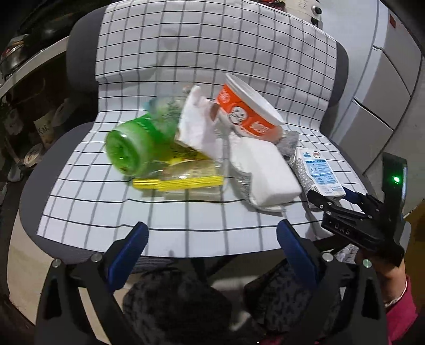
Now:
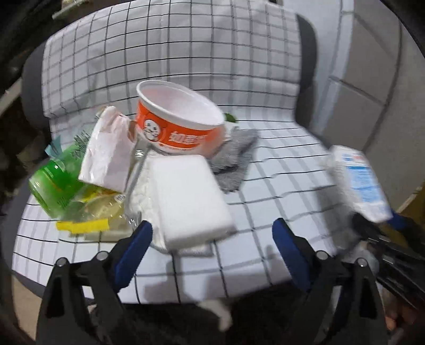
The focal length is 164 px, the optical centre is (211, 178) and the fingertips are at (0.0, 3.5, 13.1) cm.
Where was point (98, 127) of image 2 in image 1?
[191, 101]
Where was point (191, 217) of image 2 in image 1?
[281, 181]
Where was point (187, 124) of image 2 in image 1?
[268, 118]
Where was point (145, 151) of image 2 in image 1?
[225, 131]
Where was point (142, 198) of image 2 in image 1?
[239, 165]
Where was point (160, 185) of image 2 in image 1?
[256, 157]
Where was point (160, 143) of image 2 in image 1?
[241, 127]
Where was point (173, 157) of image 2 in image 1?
[255, 140]
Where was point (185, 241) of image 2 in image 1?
[277, 198]
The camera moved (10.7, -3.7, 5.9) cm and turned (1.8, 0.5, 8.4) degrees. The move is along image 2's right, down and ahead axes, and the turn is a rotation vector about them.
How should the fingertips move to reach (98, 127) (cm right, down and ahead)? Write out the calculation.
Same point in image 1: (191, 101)
Lens distortion: too large to triangulate
Depth by eye ≈ 18.1 cm
Right of the camera ≈ -15.7 cm
Down from the camera ≈ -7.0 cm
Offset = (right, down, depth) − fingertips = (-15.7, -7.0, 18.1) − (0.0, 3.5, 13.1) = (-15.7, -10.5, 5.0) cm
Would closing now pinch that exact spot? no
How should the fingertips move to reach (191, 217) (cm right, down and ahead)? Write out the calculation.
Same point in image 1: (281, 181)
Lens distortion: too large to triangulate
Depth by eye ≈ 14.1 cm
Right of the camera = (x − centre x) × depth / focal length = (191 − 211) × 14.1 / 164 = -1.7 cm
Down from the camera = (y − centre y) × depth / focal length = (217 − 178) × 14.1 / 164 = 3.4 cm
Offset = (right, down, depth) − fingertips = (-1.7, 3.4, 14.1) − (0.0, 3.5, 13.1) = (-1.7, -0.1, 1.0) cm
Would closing now pinch that exact spot? maybe
